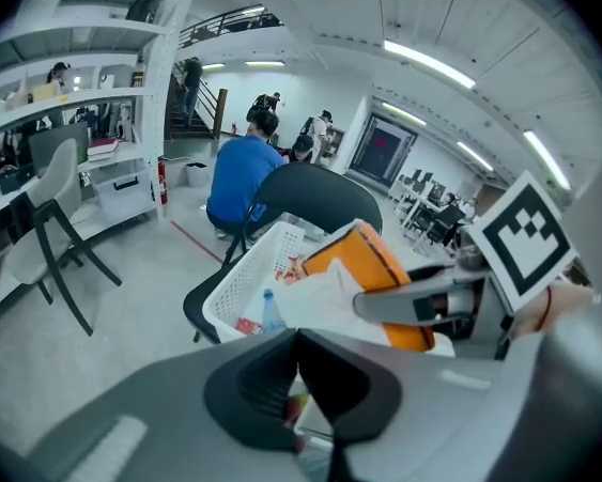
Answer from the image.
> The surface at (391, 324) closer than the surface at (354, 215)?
yep
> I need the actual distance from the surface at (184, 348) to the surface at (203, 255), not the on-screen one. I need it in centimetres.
63.6 cm
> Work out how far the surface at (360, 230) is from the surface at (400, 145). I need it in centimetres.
660.4 cm
